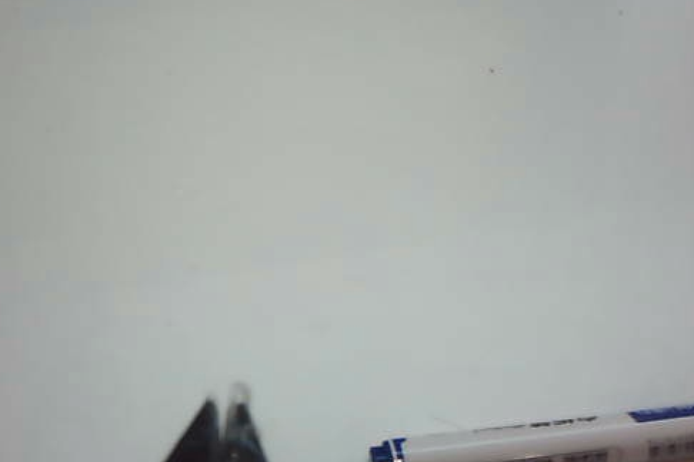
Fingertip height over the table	11 centimeters.
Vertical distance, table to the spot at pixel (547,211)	0 centimeters.
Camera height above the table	20 centimeters.
